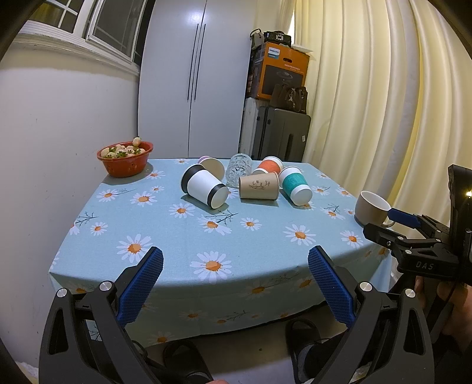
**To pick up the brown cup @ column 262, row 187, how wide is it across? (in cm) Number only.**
6

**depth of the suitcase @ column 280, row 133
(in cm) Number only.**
132

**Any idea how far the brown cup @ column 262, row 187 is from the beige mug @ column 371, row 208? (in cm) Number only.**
28

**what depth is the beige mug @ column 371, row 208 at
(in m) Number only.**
0.36

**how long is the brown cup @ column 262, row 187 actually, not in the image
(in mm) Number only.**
92

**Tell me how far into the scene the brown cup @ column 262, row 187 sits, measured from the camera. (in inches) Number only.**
16

